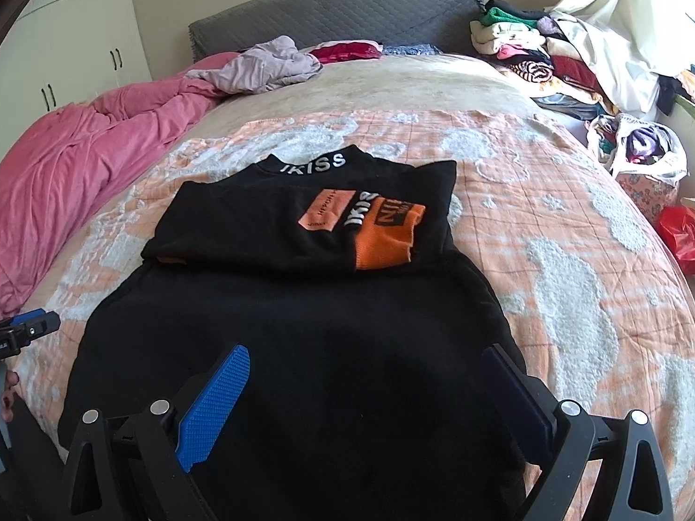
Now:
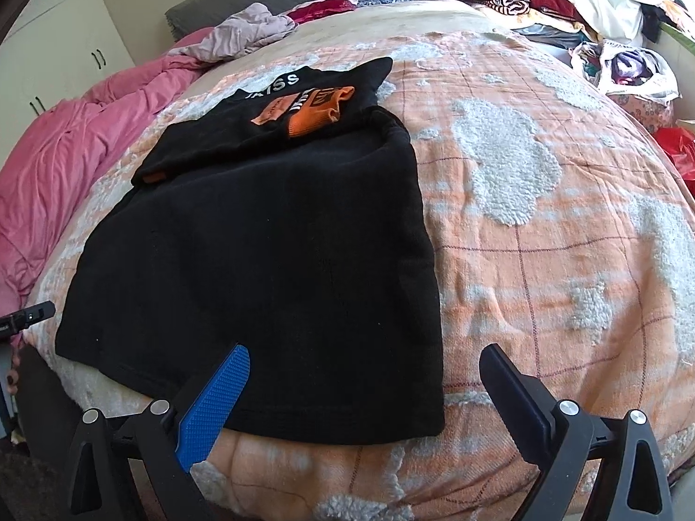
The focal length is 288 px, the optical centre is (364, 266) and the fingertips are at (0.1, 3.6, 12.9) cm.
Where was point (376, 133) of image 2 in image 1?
[461, 293]
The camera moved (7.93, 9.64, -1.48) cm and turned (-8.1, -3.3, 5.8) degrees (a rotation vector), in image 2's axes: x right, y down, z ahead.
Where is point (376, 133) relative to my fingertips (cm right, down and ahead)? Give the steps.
In image 1: (461, 293)
Lens distortion: too large to triangulate
Estimated depth ≈ 22.5 cm
Right of the camera ≈ 1.0 cm
Down from the camera ≈ -11.3 cm
Offset = (right, down, depth) - fingertips = (1.0, -11.3, 22.5) - (0.1, 3.6, 12.9) = (0.9, -14.9, 9.6) cm
Is that point where the fingertips would close? no
